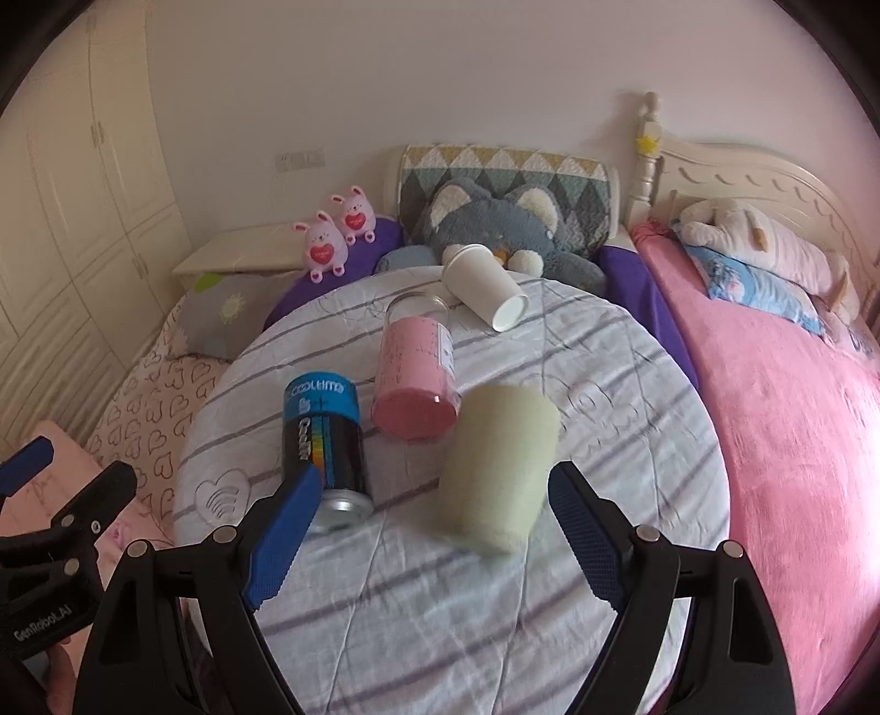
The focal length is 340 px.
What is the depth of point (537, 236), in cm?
83.1
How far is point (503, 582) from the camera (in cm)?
19.9
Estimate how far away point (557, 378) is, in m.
0.325
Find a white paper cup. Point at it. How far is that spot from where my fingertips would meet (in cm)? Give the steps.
Where the fingertips would meet: at (436, 470), depth ~ 12.9 cm
White paper cup: at (472, 276), depth ~ 36.8 cm
Forward = object depth - fingertip depth = 36.8 - 12.9 = 23.9 cm
Right of the fingertips ~ 4.2 cm
Down from the fingertips ~ -14.9 cm
Distance = sqrt(forward**2 + right**2 + down**2) = sqrt(23.9**2 + 4.2**2 + (-14.9)**2) = 28.5 cm
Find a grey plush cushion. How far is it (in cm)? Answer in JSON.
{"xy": [224, 311], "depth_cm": 97.1}
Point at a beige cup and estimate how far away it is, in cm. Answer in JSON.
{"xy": [502, 457], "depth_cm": 20.3}
